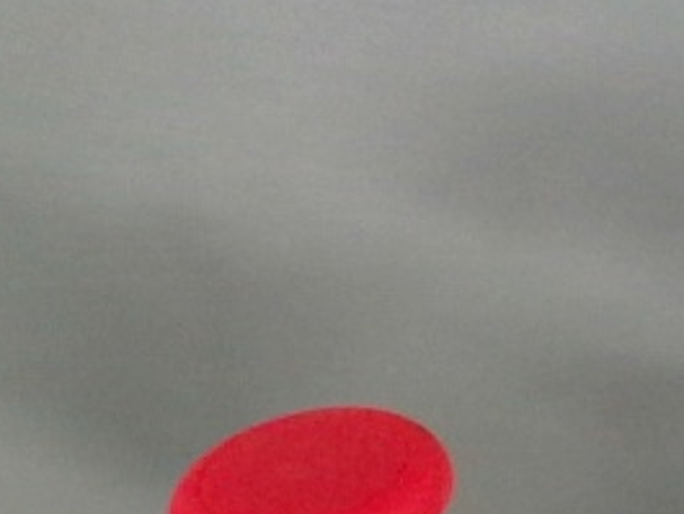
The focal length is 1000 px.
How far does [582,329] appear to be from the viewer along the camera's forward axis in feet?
0.767

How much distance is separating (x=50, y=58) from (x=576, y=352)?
0.453 feet

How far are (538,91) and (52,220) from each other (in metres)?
0.120

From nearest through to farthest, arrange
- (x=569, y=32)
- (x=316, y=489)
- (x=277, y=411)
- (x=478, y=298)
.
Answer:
(x=316, y=489), (x=569, y=32), (x=478, y=298), (x=277, y=411)

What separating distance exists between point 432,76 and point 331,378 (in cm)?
7.9

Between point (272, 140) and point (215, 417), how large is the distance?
2.98 inches

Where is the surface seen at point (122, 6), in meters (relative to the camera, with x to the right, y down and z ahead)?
(-0.047, -0.054, 0.229)

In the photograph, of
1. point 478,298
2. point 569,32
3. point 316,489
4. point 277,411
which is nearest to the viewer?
point 316,489

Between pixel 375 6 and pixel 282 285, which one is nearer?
pixel 375 6

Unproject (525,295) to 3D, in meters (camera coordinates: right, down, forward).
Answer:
(0.043, 0.009, 0.234)

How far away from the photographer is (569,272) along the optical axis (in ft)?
0.753

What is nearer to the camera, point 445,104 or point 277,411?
point 445,104

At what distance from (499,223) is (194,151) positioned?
0.072m

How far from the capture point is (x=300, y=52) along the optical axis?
22.5cm

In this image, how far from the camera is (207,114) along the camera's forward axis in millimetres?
234

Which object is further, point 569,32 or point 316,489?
point 569,32

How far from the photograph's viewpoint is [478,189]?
227mm

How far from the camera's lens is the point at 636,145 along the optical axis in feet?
0.712

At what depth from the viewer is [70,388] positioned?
0.267 meters

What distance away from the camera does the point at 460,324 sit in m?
0.240

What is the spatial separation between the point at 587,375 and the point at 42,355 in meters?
0.139

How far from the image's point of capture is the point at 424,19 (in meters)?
0.217

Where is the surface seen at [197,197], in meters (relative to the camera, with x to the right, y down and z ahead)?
(-0.033, -0.013, 0.241)
